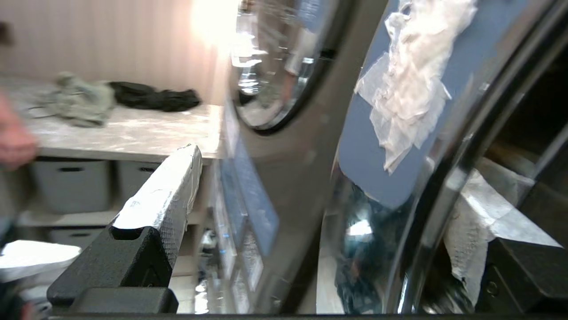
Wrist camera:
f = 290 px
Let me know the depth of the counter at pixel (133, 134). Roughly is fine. 109cm.
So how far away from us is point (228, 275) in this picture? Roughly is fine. 70cm.
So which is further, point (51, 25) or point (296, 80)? Point (51, 25).
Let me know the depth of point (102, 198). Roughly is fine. 114cm.
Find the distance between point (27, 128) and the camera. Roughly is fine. 95cm.
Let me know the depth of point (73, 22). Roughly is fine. 111cm.
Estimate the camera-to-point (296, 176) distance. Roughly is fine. 39cm.
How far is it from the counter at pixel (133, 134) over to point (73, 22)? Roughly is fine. 50cm.
